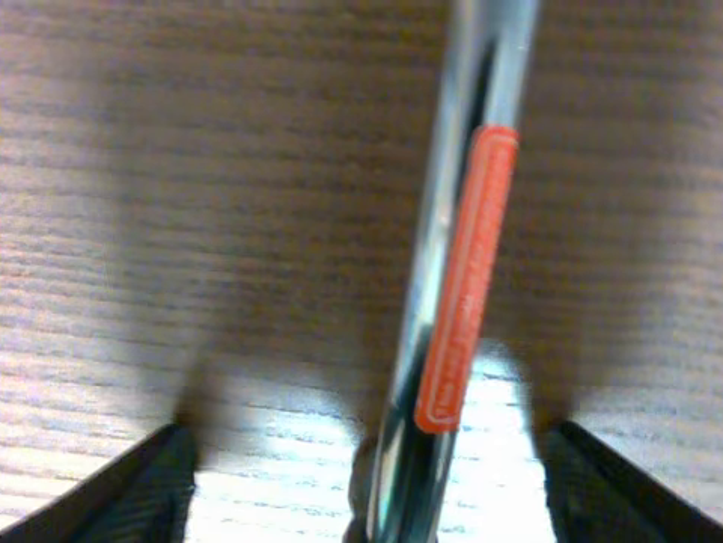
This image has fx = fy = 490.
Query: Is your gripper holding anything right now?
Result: No, the gripper's two tips are apart and don't appear to be holding anything.
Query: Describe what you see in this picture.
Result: A long, shiny metal object with an orange-red label lies on a dark brown surface with fine streaks, with two blurry dark gripper tips at the bottom of the view.
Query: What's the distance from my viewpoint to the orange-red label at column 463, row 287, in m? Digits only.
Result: 0.050
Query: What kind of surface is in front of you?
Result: It is a brown surface with fine streaks that looks like wood grain.
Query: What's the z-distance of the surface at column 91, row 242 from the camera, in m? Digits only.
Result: 0.086
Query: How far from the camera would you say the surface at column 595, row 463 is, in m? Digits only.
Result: 0.073
